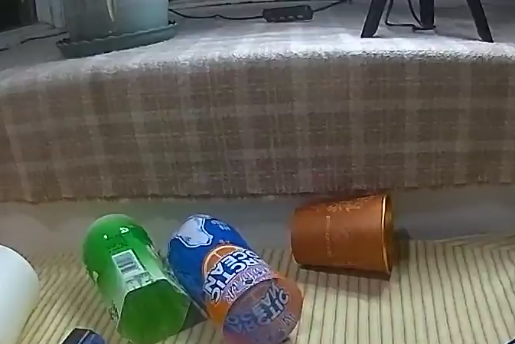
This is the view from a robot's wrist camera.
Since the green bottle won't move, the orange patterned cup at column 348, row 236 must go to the left in the image to meet it.
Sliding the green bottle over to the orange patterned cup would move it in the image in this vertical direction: up.
